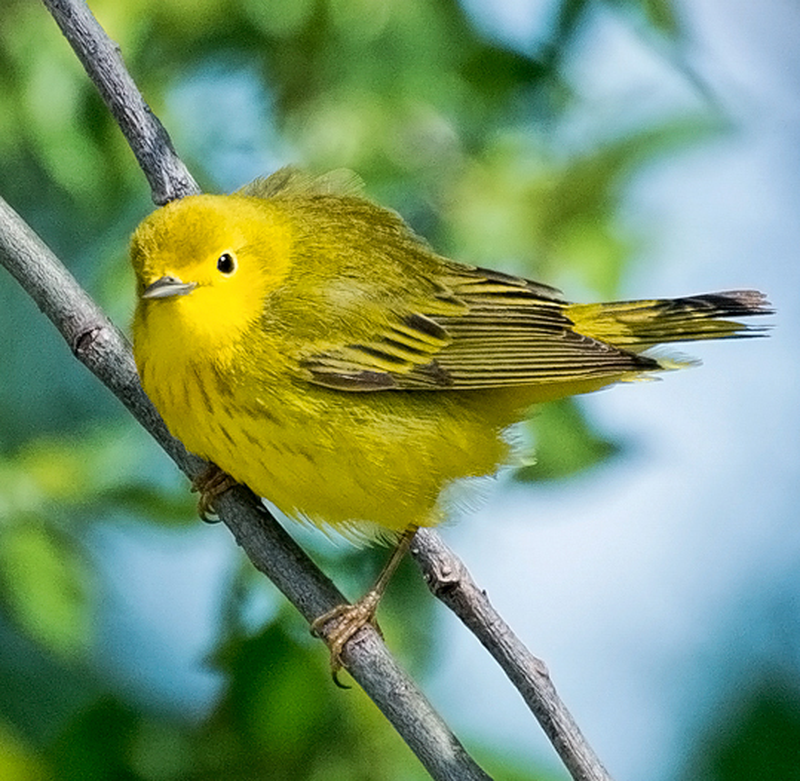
Find the distance between the bird seen at column 367, row 355 and the camera. roughly 0.295 metres
